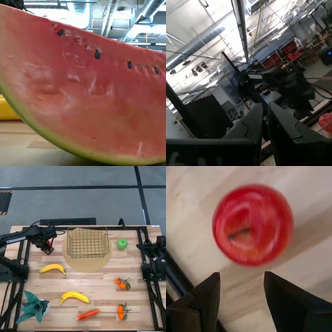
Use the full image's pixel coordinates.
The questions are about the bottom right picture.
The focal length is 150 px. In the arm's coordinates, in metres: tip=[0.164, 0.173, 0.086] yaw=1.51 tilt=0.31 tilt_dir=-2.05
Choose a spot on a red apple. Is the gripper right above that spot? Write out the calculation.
Red apple: at (253, 225)
Going straight down, the gripper lands at: (250, 264)
Error right in the picture ~ 0.003 m
Error up in the picture ~ 0.036 m
Picture right, in the arm's axes = (cos(yaw), sin(yaw)) = (cos(1.51), sin(1.51)) = (0.061, 0.998)
Picture up, in the arm's axes = (-sin(yaw), cos(yaw)) = (-0.998, 0.061)
Move = error right * picture right + error up * picture up = 0.003 * (0.061, 0.998) + 0.036 * (-0.998, 0.061) = (-0.036, 0.005) m
Goal = tip + move = (0.164, 0.173) + (-0.036, 0.005) = (0.128, 0.178) m
Distance to move = sqrt((-0.036)**2 + 0.005**2) = 0.036 m
Lined up (within 0.02 m)? 0.036 >= 0.02, so no
